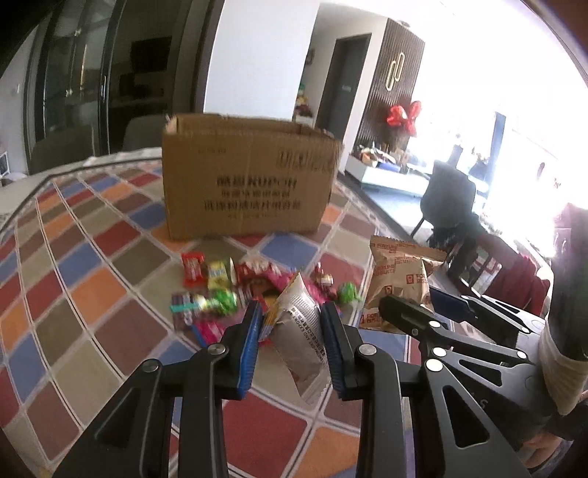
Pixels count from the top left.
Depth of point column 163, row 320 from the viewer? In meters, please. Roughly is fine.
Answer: 0.20 meters
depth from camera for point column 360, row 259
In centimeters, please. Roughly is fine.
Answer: 34 centimeters
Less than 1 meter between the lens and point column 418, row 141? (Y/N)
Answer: N
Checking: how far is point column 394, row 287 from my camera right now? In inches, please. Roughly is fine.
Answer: 6 inches
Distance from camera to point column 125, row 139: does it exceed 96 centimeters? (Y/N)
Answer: N
